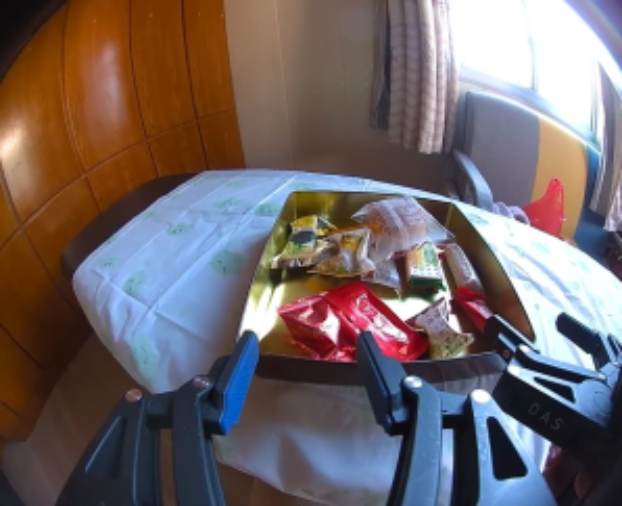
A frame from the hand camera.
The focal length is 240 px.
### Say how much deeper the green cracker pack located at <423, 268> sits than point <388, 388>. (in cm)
Roughly 19.7 centimetres

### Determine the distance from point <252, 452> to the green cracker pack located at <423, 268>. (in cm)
Roughly 26.9 centimetres

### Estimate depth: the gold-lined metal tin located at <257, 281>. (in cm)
Roughly 22.8 centimetres

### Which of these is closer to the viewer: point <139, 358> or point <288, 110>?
Point <139, 358>

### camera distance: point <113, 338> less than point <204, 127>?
Yep

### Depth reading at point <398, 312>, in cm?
Roughly 24.9 centimetres

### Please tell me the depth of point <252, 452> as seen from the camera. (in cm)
Roughly 15.2 centimetres

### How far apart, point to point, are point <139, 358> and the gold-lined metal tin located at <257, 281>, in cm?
Roughly 17.5 centimetres

